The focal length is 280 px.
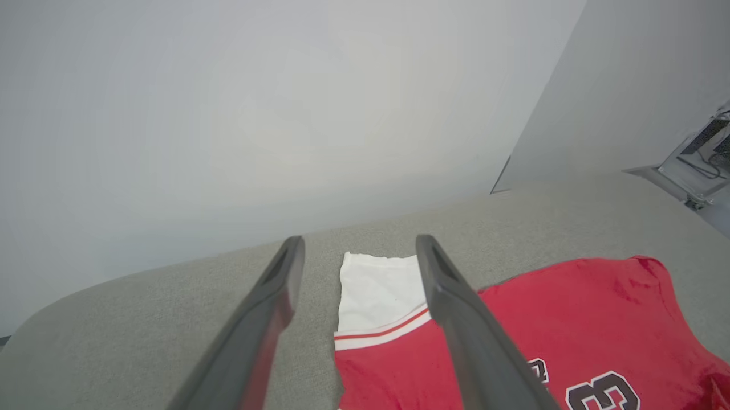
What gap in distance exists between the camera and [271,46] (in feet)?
1.19

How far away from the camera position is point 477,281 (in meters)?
0.37

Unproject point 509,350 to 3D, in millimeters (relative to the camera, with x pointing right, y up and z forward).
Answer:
(32, -33, 60)

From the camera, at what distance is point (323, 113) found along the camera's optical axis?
452 millimetres

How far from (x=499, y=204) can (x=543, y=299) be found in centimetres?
19.1

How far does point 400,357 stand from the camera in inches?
11.00

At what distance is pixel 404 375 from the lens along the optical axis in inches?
10.54

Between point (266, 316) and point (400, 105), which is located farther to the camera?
point (400, 105)

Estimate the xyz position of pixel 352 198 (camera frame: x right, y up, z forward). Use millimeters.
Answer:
(-25, 0, 608)

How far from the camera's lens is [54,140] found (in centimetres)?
35.0

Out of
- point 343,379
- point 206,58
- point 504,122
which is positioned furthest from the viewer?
point 504,122

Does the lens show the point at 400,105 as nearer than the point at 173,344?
No

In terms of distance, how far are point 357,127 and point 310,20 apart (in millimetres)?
180

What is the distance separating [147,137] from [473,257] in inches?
19.81

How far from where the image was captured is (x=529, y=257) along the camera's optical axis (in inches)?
15.97

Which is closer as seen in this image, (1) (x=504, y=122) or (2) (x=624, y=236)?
(2) (x=624, y=236)

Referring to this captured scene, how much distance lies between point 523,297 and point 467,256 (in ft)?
0.28

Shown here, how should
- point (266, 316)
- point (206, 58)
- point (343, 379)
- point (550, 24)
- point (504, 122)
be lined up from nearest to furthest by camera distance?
point (266, 316) → point (343, 379) → point (206, 58) → point (550, 24) → point (504, 122)

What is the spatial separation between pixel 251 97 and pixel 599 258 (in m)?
0.55

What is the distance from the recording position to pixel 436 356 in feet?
0.93

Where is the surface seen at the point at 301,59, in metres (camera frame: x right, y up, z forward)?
(-0.086, 0.193, 0.384)

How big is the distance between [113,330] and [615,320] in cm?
58.5

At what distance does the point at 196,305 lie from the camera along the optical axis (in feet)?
1.04
